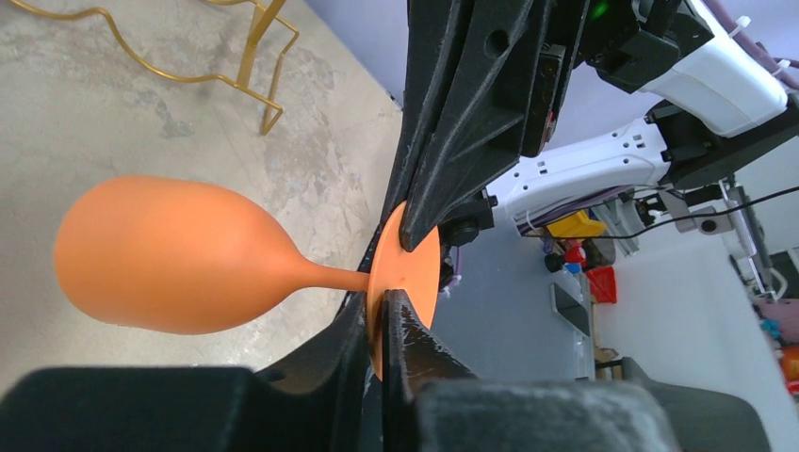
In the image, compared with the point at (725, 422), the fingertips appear higher.
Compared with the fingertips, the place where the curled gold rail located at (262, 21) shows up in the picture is higher.
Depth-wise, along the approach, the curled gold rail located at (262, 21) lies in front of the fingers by 38.2 cm.
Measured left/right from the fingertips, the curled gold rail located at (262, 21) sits 14.8 cm left.
